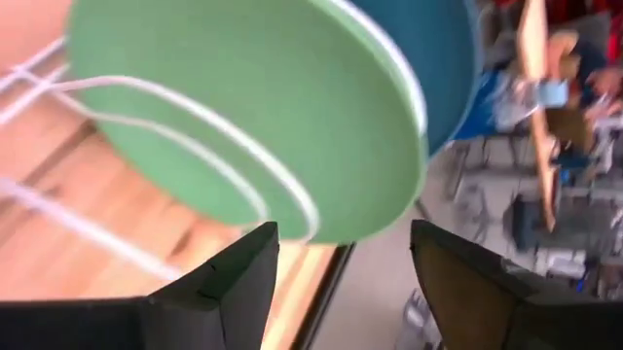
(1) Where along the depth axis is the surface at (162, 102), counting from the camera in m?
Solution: 0.207 m
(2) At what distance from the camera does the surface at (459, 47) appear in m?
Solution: 0.198 m
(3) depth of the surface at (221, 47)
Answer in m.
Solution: 0.161 m
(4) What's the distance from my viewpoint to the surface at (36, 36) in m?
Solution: 0.238 m
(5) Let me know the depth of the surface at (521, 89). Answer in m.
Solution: 0.420 m
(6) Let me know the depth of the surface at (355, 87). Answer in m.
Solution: 0.151 m
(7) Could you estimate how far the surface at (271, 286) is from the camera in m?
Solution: 0.091 m
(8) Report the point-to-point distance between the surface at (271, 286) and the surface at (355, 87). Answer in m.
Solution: 0.102 m
